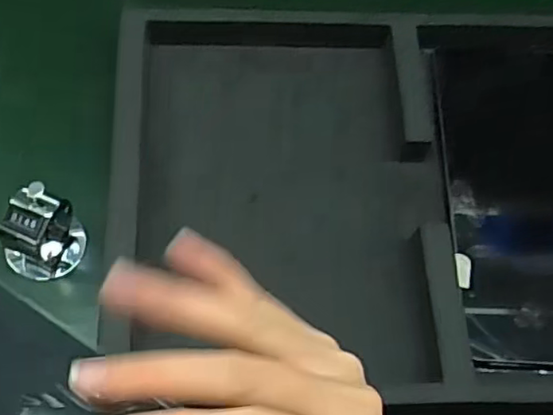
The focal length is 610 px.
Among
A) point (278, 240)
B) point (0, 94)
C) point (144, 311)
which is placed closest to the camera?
point (144, 311)

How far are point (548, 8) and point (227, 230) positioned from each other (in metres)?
0.351

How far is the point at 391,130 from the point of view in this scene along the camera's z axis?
0.464 m

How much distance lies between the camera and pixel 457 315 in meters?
0.379

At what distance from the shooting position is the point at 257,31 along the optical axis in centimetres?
49.3

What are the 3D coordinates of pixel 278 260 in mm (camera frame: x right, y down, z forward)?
(1, 37, 410)

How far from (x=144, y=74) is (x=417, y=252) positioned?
23.7cm

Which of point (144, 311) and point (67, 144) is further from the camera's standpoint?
point (67, 144)

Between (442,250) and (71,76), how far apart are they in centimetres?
30.6

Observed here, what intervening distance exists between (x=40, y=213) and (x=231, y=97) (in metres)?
0.171

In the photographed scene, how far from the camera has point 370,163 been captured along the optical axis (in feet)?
1.475

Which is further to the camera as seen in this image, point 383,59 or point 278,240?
point 383,59

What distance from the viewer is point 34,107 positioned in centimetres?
46.4

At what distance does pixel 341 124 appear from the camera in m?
0.470

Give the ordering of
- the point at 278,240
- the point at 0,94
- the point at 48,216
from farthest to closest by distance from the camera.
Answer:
the point at 0,94
the point at 278,240
the point at 48,216

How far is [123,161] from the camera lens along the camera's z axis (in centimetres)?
41.0

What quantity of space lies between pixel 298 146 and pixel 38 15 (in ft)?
0.805

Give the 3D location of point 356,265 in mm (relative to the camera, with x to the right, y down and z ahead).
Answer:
(52, 39, 404)

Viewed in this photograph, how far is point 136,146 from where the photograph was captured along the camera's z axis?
1.375ft

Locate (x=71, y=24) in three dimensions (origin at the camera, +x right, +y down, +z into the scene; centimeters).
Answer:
(-16.8, -14.8, 50.2)

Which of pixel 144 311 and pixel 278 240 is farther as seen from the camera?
pixel 278 240

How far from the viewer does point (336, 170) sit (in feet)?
1.466

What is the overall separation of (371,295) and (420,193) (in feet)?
0.289
